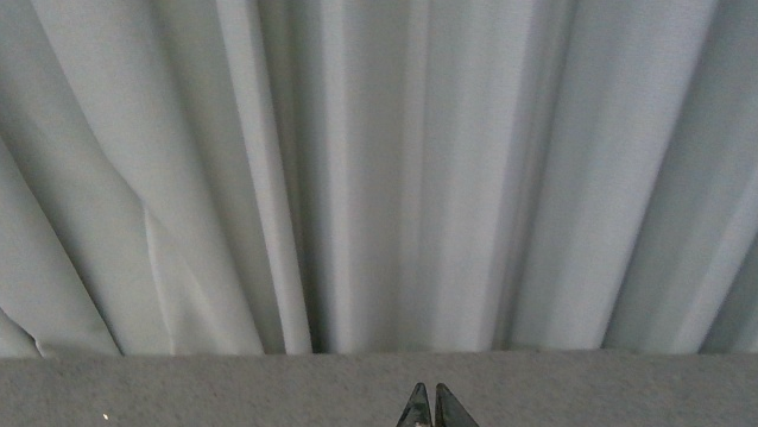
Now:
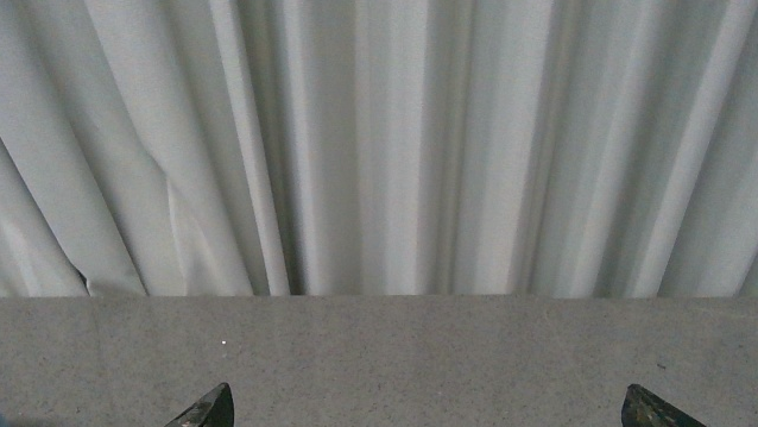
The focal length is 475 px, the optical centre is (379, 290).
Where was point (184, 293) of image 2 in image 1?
[171, 352]
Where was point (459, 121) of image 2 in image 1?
[550, 127]
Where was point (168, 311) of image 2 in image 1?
[148, 381]
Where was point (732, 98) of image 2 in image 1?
out of view
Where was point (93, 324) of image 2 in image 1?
[43, 405]
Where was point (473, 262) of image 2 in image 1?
[549, 307]
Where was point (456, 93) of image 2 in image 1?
[552, 87]
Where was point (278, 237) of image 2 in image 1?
[299, 281]
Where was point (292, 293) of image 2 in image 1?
[316, 351]
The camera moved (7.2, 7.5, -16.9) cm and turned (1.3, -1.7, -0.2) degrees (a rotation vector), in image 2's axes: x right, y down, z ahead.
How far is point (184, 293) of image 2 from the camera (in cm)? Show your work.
Match in image 1: (171, 352)
Lens distortion: small
Without the rotation = (171, 352) rotated by (-1.3, 1.7, 0.2) degrees = (187, 361)
Disparity in y = 361 − 293 = 68 px
Pixels from centre = 361 − 290 = 71 px
Depth = (focal length × move down − pixels from centre × move ahead) / disparity = (475 × 7.5 − 71 × (-16.9)) / 68 = (3562.5 − (-1199.9)) / 68 = 4762.4 / 68 = 70.0 cm
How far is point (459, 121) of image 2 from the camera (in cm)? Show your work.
Match in image 1: (550, 127)
Lens distortion: small
Without the rotation = (550, 127) rotated by (-1.3, 1.7, 0.2) degrees = (565, 138)
Disparity in x = 565 − 459 = 106 px
Pixels from centre = 565 − 379 = 186 px
Depth = (focal length × move right − pixels from centre × move ahead) / disparity = (475 × 7.2 − 186 × (-16.9)) / 106 = (3420 − (-3143.4)) / 106 = 6563.4 / 106 = 61.9 cm
